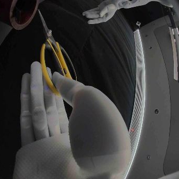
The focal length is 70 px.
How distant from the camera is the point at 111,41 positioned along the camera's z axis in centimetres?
105.6

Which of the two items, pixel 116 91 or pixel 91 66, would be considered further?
pixel 116 91

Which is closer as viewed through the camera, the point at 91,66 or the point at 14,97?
the point at 14,97

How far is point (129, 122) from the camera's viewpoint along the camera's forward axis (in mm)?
1271

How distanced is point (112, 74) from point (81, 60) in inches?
20.49

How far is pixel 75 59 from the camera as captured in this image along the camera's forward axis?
62.9 centimetres

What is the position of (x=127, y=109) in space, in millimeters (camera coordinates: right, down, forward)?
(735, 284, 1236)

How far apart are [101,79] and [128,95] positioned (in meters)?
0.797

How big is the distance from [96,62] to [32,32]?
68.7 cm

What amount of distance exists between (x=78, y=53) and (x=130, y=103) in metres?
1.260

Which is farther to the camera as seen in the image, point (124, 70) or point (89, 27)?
point (124, 70)

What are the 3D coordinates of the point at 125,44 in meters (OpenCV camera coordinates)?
(0.815, -0.800, 1.403)

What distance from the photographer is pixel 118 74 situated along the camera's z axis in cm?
108.5

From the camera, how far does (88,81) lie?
71.0 cm

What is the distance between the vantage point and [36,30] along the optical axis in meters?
0.415

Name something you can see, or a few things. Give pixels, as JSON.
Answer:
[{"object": "cup", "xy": [16, 3]}, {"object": "scissors", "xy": [54, 61]}]

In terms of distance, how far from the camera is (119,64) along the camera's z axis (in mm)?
1126

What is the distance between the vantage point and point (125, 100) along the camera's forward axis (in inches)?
46.93
